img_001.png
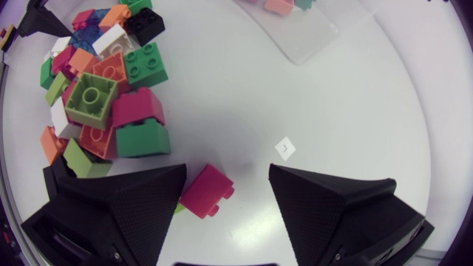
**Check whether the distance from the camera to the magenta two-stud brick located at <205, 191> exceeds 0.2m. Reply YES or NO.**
NO

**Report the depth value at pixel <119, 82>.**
~0.108m

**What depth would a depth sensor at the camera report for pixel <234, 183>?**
~0.129m

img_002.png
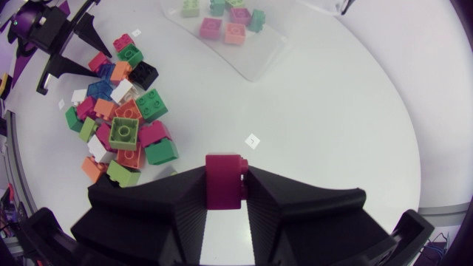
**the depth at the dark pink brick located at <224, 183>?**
~0.086m

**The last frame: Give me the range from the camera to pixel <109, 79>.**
~0.190m

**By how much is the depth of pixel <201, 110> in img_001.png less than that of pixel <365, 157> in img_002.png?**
0.102m

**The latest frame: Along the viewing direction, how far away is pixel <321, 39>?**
~0.300m

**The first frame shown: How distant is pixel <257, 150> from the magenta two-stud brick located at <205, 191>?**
~0.055m

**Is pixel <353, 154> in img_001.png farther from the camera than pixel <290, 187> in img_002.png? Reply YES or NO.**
YES

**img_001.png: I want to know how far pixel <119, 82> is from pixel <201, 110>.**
~0.072m

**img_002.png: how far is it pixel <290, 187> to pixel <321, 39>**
~0.370m

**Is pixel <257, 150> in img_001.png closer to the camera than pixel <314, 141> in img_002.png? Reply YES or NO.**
YES

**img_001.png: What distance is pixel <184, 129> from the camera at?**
~0.132m

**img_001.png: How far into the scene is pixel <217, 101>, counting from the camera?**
~0.140m

